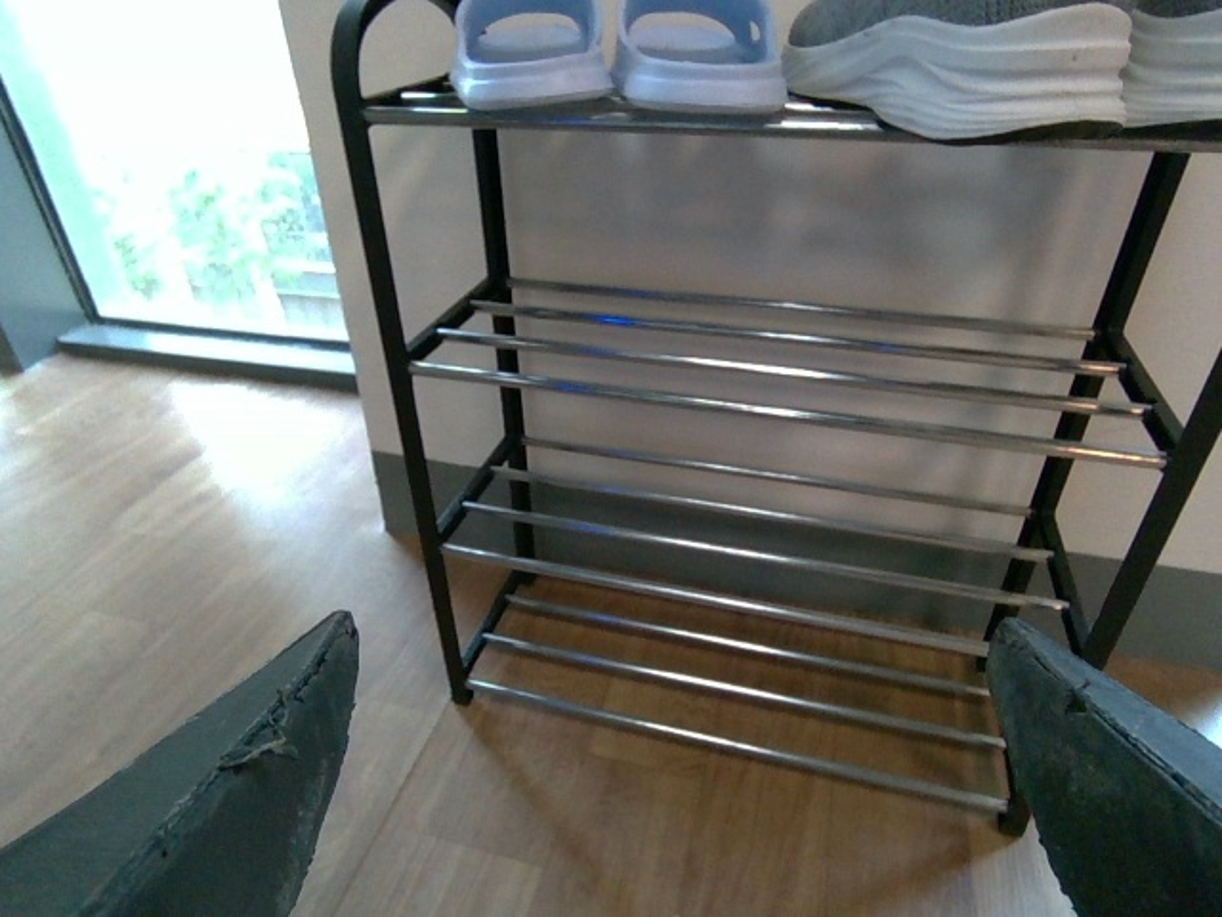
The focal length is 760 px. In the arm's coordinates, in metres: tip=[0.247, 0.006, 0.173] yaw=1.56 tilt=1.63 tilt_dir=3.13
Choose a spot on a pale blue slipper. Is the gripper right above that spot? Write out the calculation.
Pale blue slipper: at (527, 52)
Spot straight below the gripper: below the image
Gap right in the image ≈ -0.056 m
Gap up in the image ≈ 0.432 m
Image right, in the arm's axes = (cos(yaw), sin(yaw)) = (cos(1.56), sin(1.56)) = (0.011, 1.000)
Image up, in the arm's axes = (-sin(yaw), cos(yaw)) = (-1.000, 0.011)
Move = gap right · image right + gap up · image up = -0.056 · (0.011, 1.000) + 0.432 · (-1.000, 0.011) = (-0.433, -0.051) m
Target = tip + move = (0.247, 0.006) + (-0.433, -0.051) = (-0.186, -0.045) m
Distance to move = √((-0.433)² + (-0.051)²) = 0.436 m
Lined up (within 0.02 m)? 0.436 ≥ 0.02, so no
